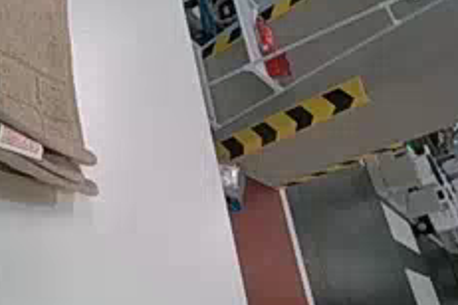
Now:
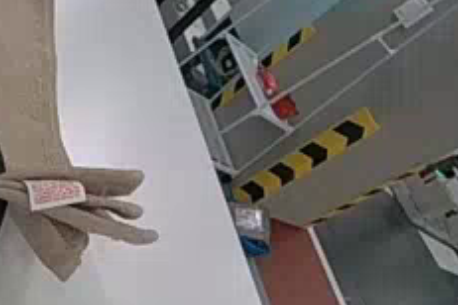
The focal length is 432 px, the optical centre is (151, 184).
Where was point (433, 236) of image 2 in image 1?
[393, 209]
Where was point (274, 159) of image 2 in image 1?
[259, 118]
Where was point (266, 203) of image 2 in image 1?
[244, 160]
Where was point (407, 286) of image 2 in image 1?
[362, 253]
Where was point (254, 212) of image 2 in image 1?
[231, 169]
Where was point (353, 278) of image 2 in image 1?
[315, 241]
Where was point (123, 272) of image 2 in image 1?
[109, 249]
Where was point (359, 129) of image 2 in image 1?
[348, 99]
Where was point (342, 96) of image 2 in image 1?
[337, 62]
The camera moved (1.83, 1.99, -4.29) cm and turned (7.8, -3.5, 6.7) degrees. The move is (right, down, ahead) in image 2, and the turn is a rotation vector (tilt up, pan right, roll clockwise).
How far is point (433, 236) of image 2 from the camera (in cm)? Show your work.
Match in image 1: (393, 209)
Lens distortion: small
With the camera's turn undone = (393, 209) rotated by (-7.8, 3.5, -6.7) degrees = (437, 239)
Parallax in x = 437 − 433 = 4 px, too small to triangulate
Depth by eye ≈ 641.2 cm
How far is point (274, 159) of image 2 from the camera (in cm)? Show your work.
Match in image 1: (259, 118)
Lens distortion: small
With the camera's turn undone = (259, 118) rotated by (-7.8, 3.5, -6.7) degrees = (281, 163)
Parallax in x = 281 − 274 = 7 px, too small to triangulate
Depth by eye ≈ 223.5 cm
